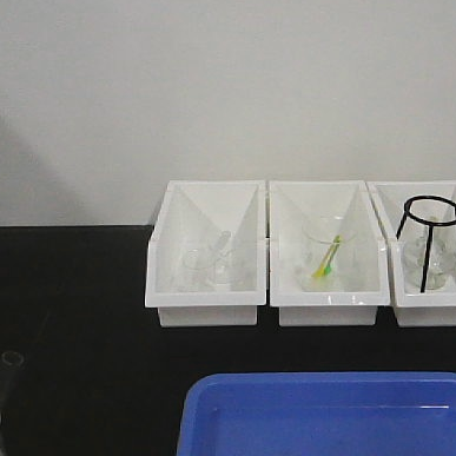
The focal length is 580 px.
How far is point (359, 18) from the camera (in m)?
0.882
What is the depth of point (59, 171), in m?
0.980
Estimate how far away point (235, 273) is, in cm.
88.9
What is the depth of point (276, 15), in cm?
88.0
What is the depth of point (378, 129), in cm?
95.5
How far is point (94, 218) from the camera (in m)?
1.015
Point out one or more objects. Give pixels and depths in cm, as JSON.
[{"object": "glass flask in right bin", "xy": [444, 276], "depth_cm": 87.1}, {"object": "glass beaker in middle bin", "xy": [325, 244], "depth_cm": 94.3}, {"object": "glassware in left bin", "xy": [212, 269], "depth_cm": 88.0}, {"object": "black wire tripod stand", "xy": [408, 216], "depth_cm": 92.9}, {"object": "yellow green dropper", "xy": [324, 270], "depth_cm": 86.0}]
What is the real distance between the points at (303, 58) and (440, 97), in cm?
23.0
